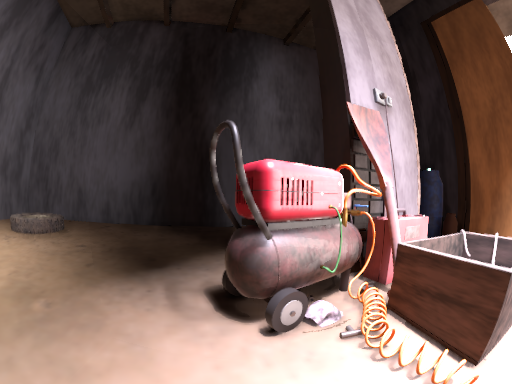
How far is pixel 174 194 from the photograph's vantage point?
7.400 feet

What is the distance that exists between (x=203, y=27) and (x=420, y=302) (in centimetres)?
347.0

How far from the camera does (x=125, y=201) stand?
207.5 centimetres

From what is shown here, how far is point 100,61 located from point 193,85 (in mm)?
1396

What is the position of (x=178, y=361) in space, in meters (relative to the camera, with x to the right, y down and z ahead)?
(-0.161, 0.352, 0.327)

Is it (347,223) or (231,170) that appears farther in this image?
(231,170)

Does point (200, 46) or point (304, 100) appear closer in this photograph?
point (200, 46)

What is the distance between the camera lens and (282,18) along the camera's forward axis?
225.8cm

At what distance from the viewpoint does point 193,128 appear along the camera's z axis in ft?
7.634

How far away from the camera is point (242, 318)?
537 mm

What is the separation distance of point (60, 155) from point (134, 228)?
1399mm

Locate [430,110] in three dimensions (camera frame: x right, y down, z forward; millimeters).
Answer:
(1804, -842, 1584)

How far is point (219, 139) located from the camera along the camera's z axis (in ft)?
7.946

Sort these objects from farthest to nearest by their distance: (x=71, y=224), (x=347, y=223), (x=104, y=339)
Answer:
(x=71, y=224) > (x=347, y=223) > (x=104, y=339)

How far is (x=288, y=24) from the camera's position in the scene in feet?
7.790

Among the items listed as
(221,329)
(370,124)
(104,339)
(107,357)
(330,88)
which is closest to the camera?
(107,357)

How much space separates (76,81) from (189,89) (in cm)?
160.3

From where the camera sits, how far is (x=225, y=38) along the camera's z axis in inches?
96.28

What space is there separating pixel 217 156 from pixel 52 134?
221.1 cm

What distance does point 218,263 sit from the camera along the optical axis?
105.3 cm

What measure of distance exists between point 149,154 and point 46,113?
5.571 ft

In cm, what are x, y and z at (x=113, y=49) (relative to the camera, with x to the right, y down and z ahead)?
(-189.7, -189.7, 195.8)
